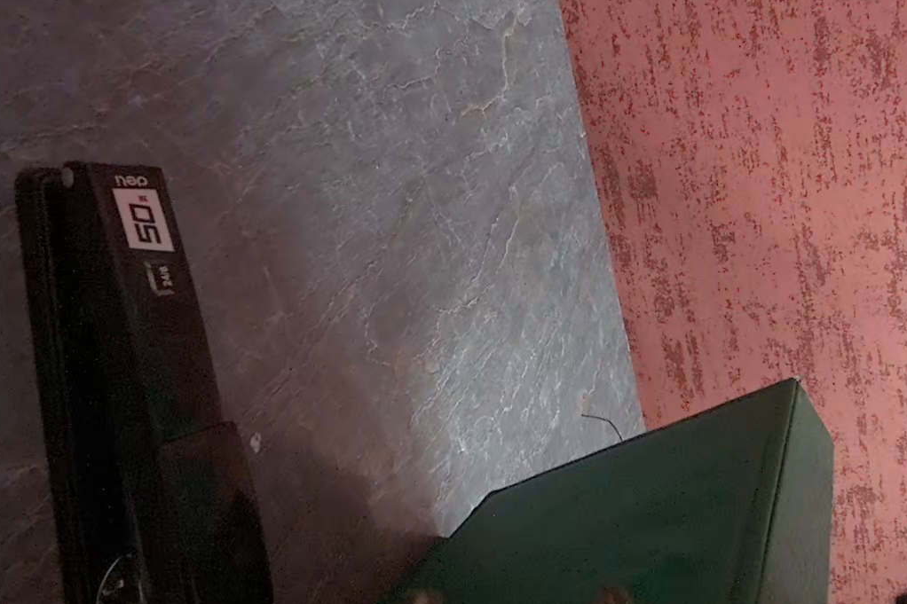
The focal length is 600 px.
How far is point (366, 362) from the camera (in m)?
0.32
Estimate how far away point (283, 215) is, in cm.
27.6
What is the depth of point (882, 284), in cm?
60.4
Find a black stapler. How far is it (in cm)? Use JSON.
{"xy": [161, 538], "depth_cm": 17.1}
